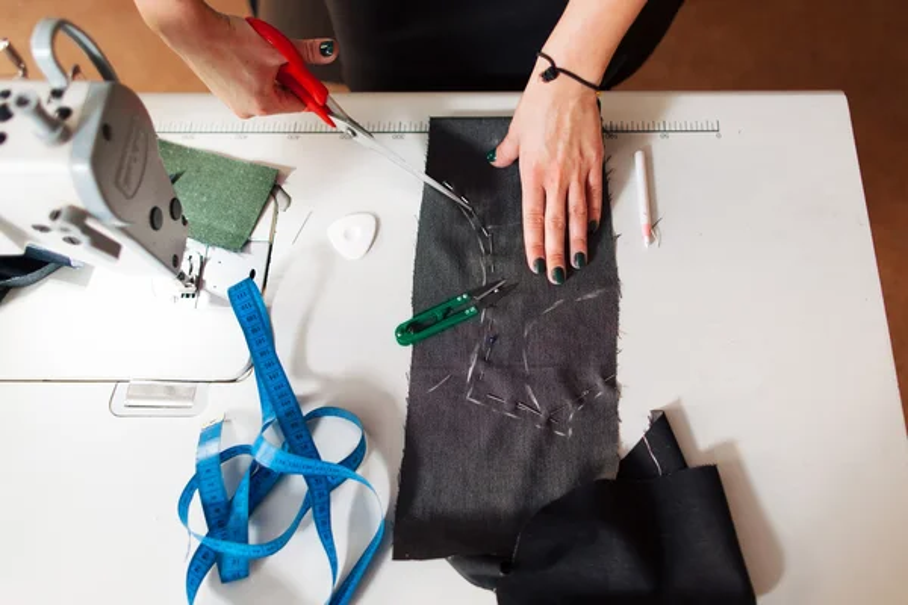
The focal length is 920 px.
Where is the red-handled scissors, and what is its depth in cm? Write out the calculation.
Pixel: (332, 108)
Edges: (247, 20), (474, 214)
Apparent size = √((474 − 247)² + (214 − 20)²) = 299 px
Physical size ≈ 25.2 cm
Depth = focal length × physical size ÷ apparent size = 920 × 25.2 ÷ 299 = 77.5 cm
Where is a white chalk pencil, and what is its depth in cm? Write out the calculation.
Pixel: (643, 197)
Edges: (640, 150), (648, 245)
Apparent size = √((648 − 640)² + (245 − 150)²) = 95 px
Physical size ≈ 8.4 cm
Depth = focal length × physical size ÷ apparent size = 920 × 8.4 ÷ 95 = 81.3 cm
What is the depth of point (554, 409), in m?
0.752
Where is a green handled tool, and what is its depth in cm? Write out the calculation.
Pixel: (451, 313)
Edges: (397, 339), (516, 285)
Apparent size = √((516 − 397)² + (339 − 285)²) = 131 px
Physical size ≈ 11.1 cm
Depth = focal length × physical size ÷ apparent size = 920 × 11.1 ÷ 131 = 78.0 cm
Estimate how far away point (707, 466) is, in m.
0.718
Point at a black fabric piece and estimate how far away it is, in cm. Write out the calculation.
Pixel: (512, 363)
Edges: (497, 554), (503, 118)
Apparent size = √((503 − 497)² + (554 − 118)²) = 436 px
Physical size ≈ 35.9 cm
Depth = focal length × physical size ÷ apparent size = 920 × 35.9 ÷ 436 = 75.8 cm
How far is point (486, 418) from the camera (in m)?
0.752
